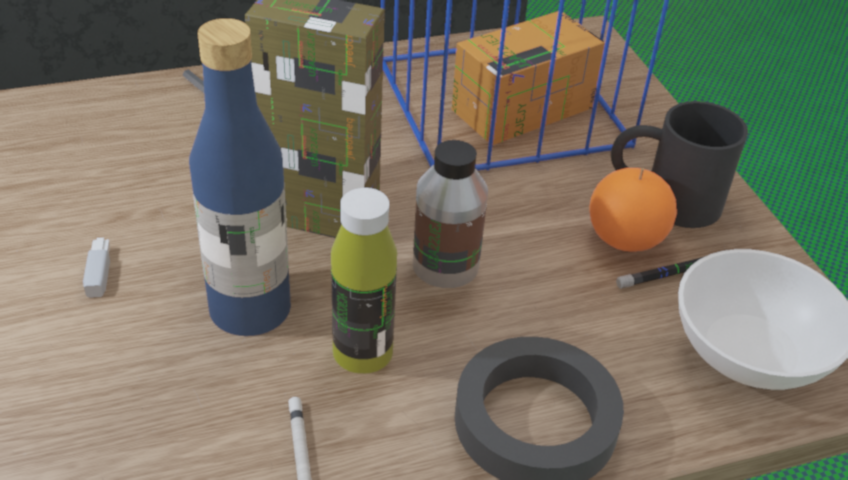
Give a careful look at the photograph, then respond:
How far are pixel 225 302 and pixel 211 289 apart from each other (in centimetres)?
1.4

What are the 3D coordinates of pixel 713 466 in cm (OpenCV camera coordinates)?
(19.0, 14.9, 66.7)

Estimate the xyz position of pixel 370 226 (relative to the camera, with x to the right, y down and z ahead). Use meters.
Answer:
(-0.033, -0.008, 0.626)

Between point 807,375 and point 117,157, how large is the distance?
577 millimetres

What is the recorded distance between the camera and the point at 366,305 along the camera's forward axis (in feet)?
2.174

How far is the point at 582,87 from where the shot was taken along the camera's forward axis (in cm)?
93.5

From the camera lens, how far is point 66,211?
81.8 cm

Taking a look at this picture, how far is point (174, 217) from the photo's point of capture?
2.689ft

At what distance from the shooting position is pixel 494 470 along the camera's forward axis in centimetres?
64.6

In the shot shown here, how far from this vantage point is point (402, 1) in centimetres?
125.7

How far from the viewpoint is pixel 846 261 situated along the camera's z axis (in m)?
2.076

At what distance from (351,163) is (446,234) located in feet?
0.293

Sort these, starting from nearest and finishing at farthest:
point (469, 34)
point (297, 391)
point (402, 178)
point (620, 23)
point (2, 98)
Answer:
point (297, 391) → point (402, 178) → point (2, 98) → point (469, 34) → point (620, 23)

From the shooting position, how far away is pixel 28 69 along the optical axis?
1164 millimetres

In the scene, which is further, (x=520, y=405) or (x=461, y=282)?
(x=461, y=282)

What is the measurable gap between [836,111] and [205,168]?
2.187 metres

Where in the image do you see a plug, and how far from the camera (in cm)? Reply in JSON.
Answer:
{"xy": [97, 268], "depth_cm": 75.2}

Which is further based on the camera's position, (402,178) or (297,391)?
(402,178)
